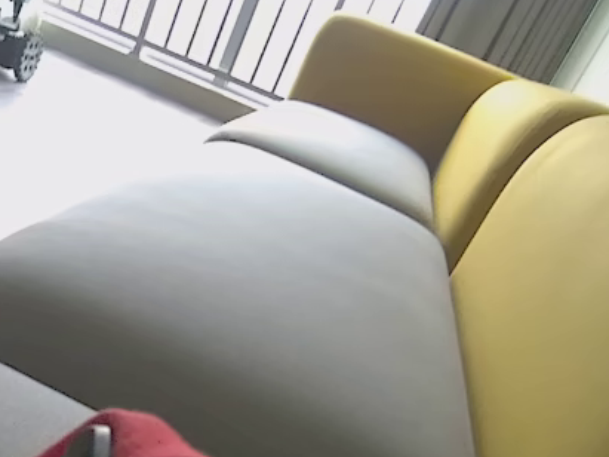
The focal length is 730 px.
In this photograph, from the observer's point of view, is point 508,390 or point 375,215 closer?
point 508,390

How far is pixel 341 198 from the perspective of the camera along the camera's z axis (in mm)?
1476

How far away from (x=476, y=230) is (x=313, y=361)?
1.064 meters

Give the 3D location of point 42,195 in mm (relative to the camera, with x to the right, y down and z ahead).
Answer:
(-692, -105, 1924)

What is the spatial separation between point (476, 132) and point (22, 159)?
1.287 m

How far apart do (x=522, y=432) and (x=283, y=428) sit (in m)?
0.271

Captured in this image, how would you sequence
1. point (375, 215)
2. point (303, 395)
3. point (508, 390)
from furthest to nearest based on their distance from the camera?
1. point (375, 215)
2. point (508, 390)
3. point (303, 395)

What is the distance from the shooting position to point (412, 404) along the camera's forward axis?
2.491 ft

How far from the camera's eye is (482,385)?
0.972 meters

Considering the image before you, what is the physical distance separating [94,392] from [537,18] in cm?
343.0

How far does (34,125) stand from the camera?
248.8 centimetres

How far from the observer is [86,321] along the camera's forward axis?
25.17 inches

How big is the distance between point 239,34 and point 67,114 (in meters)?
1.425

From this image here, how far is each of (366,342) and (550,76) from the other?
311.9 centimetres

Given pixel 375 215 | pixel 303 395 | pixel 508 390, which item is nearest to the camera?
pixel 303 395

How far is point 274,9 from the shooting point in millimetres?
4003

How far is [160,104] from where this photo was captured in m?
3.668

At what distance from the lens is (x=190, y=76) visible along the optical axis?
3954 millimetres

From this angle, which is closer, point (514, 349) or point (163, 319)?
point (163, 319)

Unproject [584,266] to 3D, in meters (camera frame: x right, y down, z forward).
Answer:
(0.298, 0.048, 0.909)

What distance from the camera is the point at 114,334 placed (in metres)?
0.639

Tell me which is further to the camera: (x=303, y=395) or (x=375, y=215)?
(x=375, y=215)

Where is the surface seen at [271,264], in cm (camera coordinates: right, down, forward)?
(-4.0, 4.4, 94.4)
